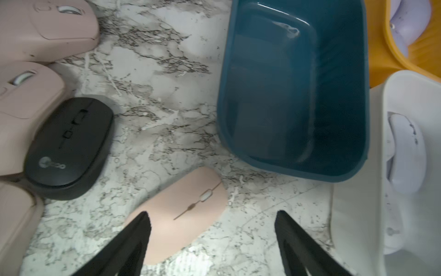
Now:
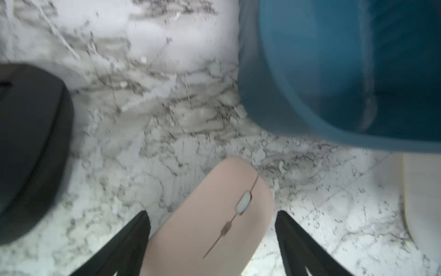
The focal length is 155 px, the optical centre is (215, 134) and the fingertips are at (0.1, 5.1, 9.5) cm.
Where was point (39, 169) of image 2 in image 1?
[94, 161]
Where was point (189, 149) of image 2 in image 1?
[180, 159]
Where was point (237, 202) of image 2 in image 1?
[201, 194]
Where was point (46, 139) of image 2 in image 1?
[101, 144]
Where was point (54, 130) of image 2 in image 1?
[105, 139]
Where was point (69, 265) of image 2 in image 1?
[99, 220]
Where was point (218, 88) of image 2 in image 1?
[204, 121]
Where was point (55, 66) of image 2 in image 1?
[107, 99]
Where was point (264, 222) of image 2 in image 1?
[219, 211]
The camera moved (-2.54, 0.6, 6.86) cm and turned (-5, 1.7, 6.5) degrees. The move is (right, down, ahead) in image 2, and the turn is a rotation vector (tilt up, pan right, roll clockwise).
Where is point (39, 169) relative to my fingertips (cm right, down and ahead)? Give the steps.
In image 1: (94, 161)
Lens distortion: small
Without the rotation = (94, 161) rotated by (5, -1.7, -6.5) degrees = (92, 162)
Shift in x = 92 - 39 = 53 px
Pixels from centre = 92 - 215 = -123 px
Depth = (focal length · move right - pixels from centre · move ahead) / shift = (155 · (-2.54) - (-123) · 6.86) / 53 = (-393.7 - (-843.78)) / 53 = 450.08 / 53 = 8.5 cm
Right of the camera = (x - centre x) · depth / focal length = (39 - 215) · 8.5 / 155 = -9.7 cm
Down from the camera = (y - centre y) · depth / focal length = (169 - 134) · 8.5 / 155 = 1.9 cm
Offset = (right, down, depth) - fingertips = (-9.7, 1.9, 8.5) - (0.1, 5.1, 9.5) = (-9.8, -3.2, -1.0) cm
Would closing now pinch that exact spot? no
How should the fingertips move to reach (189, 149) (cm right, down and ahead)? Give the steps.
In image 1: (180, 159)
Lens distortion: small
Without the rotation = (180, 159) rotated by (5, -1.7, -6.5) degrees = (178, 149)
Shift in x = 178 - 189 = -11 px
Pixels from centre = 178 - 215 = -37 px
Depth = (focal length · move right - pixels from centre · move ahead) / shift = (155 · (-2.54) - (-37) · 6.86) / (-11) = (-393.7 - (-253.82)) / (-11) = -139.88 / (-11) = 12.7 cm
Right of the camera = (x - centre x) · depth / focal length = (189 - 215) · 12.7 / 155 = -2.1 cm
Down from the camera = (y - centre y) · depth / focal length = (149 - 134) · 12.7 / 155 = 1.2 cm
Offset = (right, down, depth) - fingertips = (-2.1, 1.2, 12.7) - (0.1, 5.1, 9.5) = (-2.2, -3.9, 3.2) cm
Would closing now pinch that exact spot? no
